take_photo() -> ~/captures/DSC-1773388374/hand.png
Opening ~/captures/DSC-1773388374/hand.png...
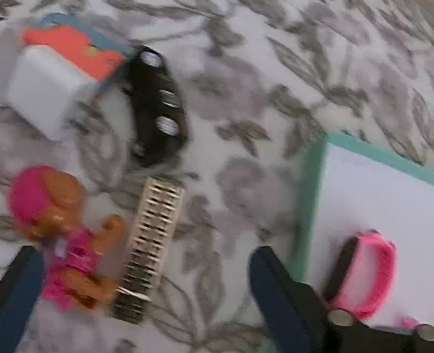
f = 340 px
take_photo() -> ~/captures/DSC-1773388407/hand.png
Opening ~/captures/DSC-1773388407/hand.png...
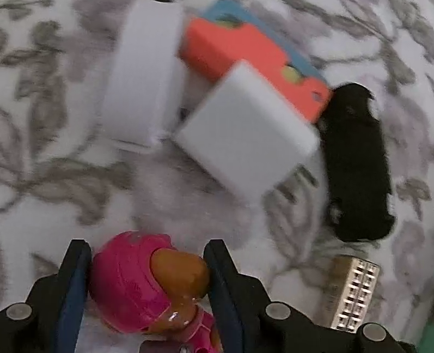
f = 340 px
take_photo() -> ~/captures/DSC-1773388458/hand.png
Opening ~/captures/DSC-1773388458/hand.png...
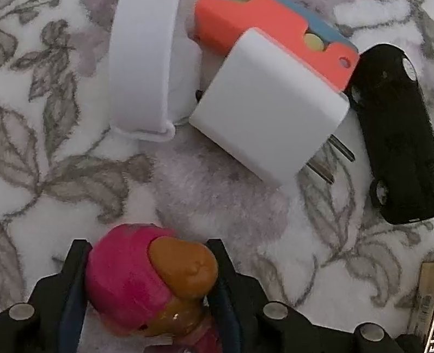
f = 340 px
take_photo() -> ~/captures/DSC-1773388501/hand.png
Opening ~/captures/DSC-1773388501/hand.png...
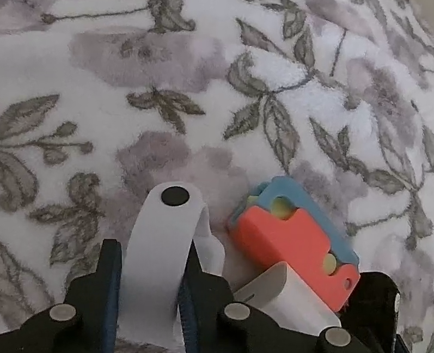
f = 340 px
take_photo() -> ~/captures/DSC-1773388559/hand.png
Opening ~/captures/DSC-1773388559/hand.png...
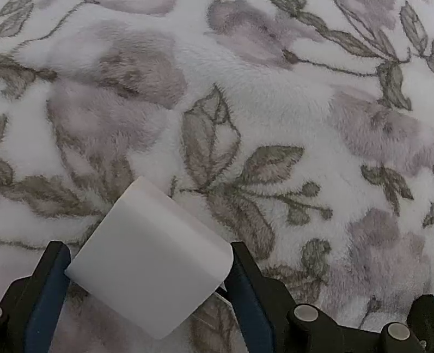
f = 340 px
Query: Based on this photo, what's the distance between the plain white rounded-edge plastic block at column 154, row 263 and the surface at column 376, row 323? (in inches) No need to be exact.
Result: 5 in
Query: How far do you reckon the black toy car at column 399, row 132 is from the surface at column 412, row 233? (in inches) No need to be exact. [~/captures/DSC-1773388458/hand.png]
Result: 2 in
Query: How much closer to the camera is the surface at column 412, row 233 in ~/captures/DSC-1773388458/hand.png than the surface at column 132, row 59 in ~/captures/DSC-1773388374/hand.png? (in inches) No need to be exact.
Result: 2 in
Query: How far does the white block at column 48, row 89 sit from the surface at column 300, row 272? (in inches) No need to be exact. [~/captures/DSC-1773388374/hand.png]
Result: 7 in
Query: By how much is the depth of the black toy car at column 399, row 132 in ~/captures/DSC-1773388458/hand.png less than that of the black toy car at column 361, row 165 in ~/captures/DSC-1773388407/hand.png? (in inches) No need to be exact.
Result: 1 in
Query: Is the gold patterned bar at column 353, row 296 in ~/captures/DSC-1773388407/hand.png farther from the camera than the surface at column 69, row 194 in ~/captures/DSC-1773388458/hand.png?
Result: yes
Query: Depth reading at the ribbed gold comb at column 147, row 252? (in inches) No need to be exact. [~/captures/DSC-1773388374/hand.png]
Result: 7 in
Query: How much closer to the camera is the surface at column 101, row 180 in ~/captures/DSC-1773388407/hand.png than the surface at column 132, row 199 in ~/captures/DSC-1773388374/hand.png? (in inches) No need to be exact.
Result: 2 in
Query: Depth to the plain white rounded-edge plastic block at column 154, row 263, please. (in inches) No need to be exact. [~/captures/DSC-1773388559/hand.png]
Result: 4 in
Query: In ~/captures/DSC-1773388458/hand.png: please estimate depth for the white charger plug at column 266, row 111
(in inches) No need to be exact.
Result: 4 in
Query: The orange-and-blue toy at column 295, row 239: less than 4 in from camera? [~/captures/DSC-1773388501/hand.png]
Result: no
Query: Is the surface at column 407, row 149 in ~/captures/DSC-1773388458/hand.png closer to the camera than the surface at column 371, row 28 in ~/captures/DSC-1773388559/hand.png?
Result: yes
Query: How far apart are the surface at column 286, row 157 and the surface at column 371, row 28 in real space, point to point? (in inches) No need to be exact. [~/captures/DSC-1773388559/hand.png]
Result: 5 in
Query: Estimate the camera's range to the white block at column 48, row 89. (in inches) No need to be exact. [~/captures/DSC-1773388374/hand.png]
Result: 6 in
